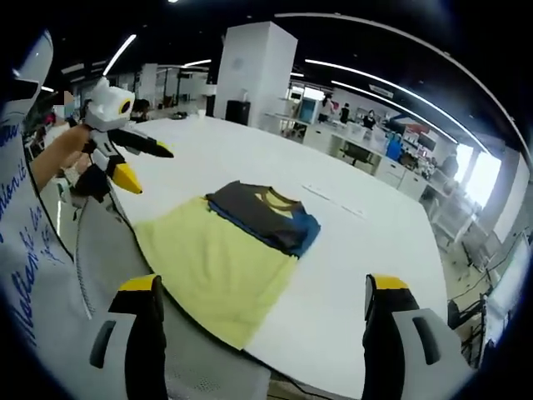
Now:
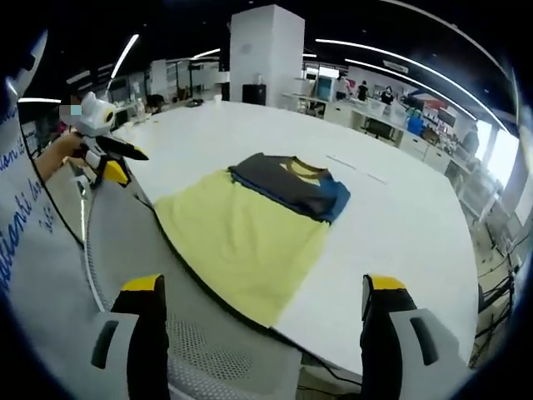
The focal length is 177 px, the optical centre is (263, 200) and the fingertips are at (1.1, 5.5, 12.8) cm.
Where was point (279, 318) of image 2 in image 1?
[251, 341]
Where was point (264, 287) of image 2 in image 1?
[236, 313]
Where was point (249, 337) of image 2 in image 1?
[221, 357]
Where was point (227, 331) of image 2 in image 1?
[203, 350]
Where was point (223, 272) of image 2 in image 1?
[198, 298]
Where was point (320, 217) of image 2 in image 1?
[289, 251]
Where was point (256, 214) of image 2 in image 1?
[230, 244]
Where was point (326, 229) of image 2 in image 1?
[294, 263]
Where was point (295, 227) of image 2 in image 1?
[265, 259]
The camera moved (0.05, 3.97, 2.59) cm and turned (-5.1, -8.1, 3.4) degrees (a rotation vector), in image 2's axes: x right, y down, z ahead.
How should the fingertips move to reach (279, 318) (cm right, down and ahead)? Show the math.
Same point in image 1: (251, 341)
Lens distortion: too large to triangulate
Depth ≈ 21.6 cm
Right of the camera ≈ 2.4 cm
Down from the camera ≈ 17.1 cm
Offset = (right, down, depth) − fingertips = (2.4, 17.1, 21.6) − (1.1, 5.5, 12.8) = (1.3, 11.6, 8.8) cm
Between the fingers? no
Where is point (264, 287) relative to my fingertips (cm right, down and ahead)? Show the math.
Same point in image 1: (236, 313)
Lens distortion: too large to triangulate
Depth ≈ 25.5 cm
Right of the camera ≈ 0.2 cm
Down from the camera ≈ 13.6 cm
Offset = (right, down, depth) − fingertips = (0.2, 13.6, 25.5) − (1.1, 5.5, 12.8) = (-0.9, 8.1, 12.7) cm
Between the fingers? no
